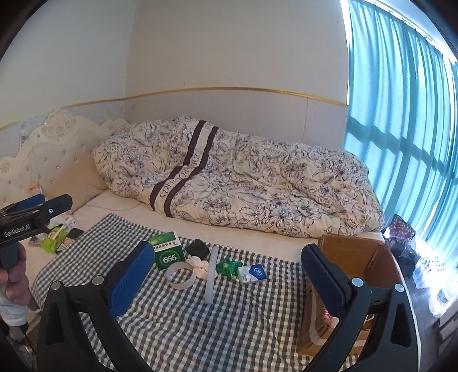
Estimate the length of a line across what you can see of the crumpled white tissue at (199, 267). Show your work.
Actual size ≈ 6.9 cm
Opposite edges: (185, 261), (208, 271)
Apparent size = √((208 - 185)² + (271 - 261)²) = 25 px
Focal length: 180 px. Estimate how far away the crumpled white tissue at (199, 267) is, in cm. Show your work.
Depth = focal length × actual size / apparent size = 180 × 6.9 / 25 = 49.7 cm
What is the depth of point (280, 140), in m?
1.251
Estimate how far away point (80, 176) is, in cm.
78.2
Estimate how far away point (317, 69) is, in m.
0.944
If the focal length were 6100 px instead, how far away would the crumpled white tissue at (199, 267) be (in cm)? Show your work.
Depth = focal length × actual size / apparent size = 6100 × 6.9 / 25 = 1683.6 cm
